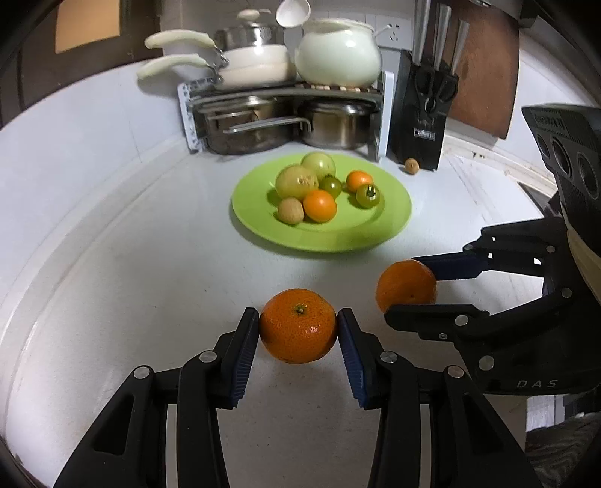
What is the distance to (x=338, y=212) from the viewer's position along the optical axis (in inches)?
10.42

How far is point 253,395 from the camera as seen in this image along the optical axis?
135 mm

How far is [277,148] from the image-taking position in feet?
1.430

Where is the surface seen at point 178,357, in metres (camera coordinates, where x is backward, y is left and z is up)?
(-0.152, 0.094, -0.081)

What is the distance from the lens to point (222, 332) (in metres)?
0.169

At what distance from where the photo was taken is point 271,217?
24.6 cm

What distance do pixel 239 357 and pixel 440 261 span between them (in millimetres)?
132

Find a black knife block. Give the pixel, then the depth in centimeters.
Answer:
(421, 113), 30.4 centimeters

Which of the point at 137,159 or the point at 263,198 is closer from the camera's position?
the point at 263,198

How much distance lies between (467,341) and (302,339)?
0.256ft

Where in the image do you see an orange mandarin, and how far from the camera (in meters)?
(299,334), 0.105 meters

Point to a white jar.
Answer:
(338, 52)

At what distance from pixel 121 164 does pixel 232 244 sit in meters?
0.284

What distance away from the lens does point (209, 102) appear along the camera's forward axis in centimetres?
34.3

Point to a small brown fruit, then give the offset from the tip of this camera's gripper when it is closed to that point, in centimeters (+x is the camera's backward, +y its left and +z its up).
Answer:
[412, 164], offset (-20.8, -19.5, 18.8)

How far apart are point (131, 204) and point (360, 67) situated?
0.443 meters

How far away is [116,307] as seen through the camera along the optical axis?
17.9cm

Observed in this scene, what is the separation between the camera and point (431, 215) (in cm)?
27.0

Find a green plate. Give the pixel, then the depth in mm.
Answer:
[375,232], 222 mm

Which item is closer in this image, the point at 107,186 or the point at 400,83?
the point at 107,186

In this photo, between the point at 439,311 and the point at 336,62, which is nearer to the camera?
the point at 439,311

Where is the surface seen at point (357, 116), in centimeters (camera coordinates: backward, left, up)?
(-37.2, -11.3, 26.1)
